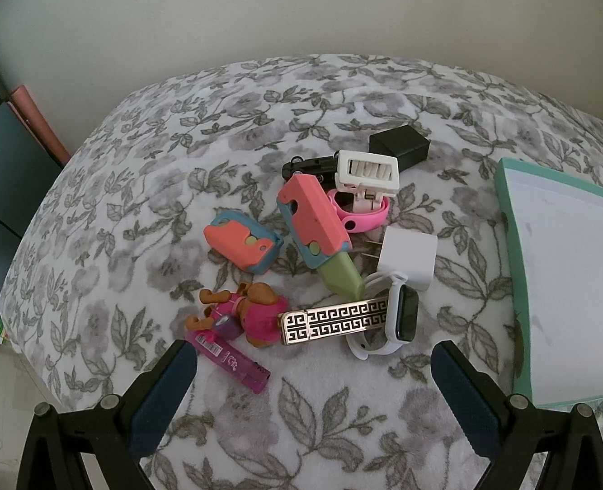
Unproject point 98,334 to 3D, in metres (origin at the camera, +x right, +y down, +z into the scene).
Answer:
(-0.227, 0.094, 0.237)

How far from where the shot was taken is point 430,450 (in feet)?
0.45

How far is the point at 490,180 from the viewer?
241 mm

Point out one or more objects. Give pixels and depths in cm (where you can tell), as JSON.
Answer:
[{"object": "pink band", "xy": [361, 217]}, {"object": "white charger plug", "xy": [408, 256], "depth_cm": 19.1}, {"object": "black toy car", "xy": [309, 166], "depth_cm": 25.2}, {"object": "gold patterned bar", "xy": [334, 321], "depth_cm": 16.9}, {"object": "floral bedspread", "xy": [142, 143], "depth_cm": 41.5}, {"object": "black charger cube", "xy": [399, 148], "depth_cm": 24.5}]

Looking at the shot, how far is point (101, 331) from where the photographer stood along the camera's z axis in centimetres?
23.7

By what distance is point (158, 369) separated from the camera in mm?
79

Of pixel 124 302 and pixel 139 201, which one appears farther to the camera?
pixel 139 201

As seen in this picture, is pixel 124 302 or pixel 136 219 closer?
pixel 124 302

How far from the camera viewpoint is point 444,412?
0.15m

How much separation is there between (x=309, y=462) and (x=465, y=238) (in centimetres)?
22.2

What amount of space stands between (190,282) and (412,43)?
54.8cm

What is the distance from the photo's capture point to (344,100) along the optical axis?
347mm

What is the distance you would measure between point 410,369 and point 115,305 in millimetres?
295

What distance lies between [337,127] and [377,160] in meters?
0.12

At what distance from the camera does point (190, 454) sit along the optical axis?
0.535 feet

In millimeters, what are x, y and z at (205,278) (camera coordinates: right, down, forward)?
(-89, 30, 244)

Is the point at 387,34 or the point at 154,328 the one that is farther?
the point at 387,34

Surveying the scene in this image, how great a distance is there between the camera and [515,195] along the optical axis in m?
0.22
